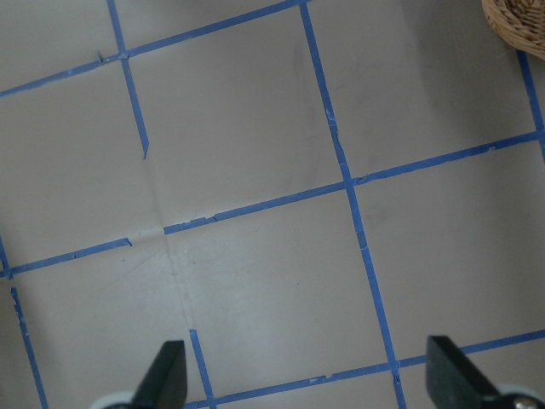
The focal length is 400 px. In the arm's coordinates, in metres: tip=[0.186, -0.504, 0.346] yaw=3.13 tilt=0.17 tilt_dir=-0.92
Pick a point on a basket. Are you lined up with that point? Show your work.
Basket: at (523, 30)
Spot straight below the gripper: (313, 254)
Gap right in the picture: about 0.220 m
Gap up in the picture: about 0.238 m
Picture right, in the arm's axes = (cos(yaw), sin(yaw)) = (cos(3.13), sin(3.13)) = (-1.000, 0.012)
Picture up, in the arm's axes = (-sin(yaw), cos(yaw)) = (-0.012, -1.000)
Move = gap right * picture right + gap up * picture up = 0.220 * (-1.000, 0.012) + 0.238 * (-0.012, -1.000) = (-0.223, -0.235) m
Target = tip + move = (0.186, -0.504) + (-0.223, -0.235) = (-0.037, -0.739) m
Distance to move = sqrt((-0.223)^2 + (-0.235)^2) = 0.324 m
Lined up (within 0.02 m)? 0.324 >= 0.02, so no
